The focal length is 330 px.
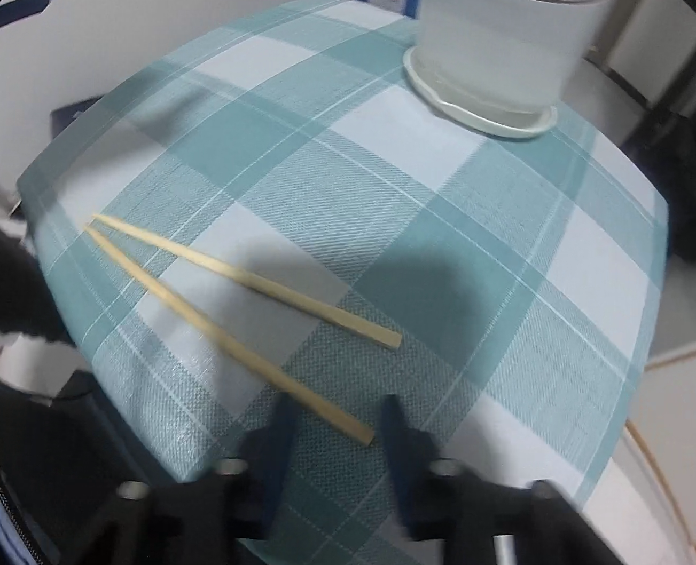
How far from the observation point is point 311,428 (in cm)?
11.6

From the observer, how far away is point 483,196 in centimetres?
16.6

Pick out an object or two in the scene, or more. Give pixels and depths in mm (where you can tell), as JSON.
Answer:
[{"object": "holder", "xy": [502, 40]}, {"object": "checked cloth", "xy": [438, 216], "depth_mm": 158}]

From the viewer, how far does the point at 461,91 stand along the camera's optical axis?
0.18 m

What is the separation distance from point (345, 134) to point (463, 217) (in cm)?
7.9

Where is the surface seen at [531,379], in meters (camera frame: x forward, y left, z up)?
(0.130, -0.085, -0.042)

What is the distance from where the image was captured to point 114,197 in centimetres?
14.8

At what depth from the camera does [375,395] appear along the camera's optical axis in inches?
4.87

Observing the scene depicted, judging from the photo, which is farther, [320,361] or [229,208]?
[229,208]

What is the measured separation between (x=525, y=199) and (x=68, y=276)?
0.26 meters

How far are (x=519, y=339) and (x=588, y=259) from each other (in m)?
0.08

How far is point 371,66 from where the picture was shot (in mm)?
205

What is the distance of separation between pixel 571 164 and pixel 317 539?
0.27 metres

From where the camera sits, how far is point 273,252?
14.3 centimetres

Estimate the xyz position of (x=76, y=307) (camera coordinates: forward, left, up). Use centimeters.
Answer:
(12.4, 13.7, -0.8)

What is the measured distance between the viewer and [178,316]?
0.13m

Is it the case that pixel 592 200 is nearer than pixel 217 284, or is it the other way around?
pixel 217 284
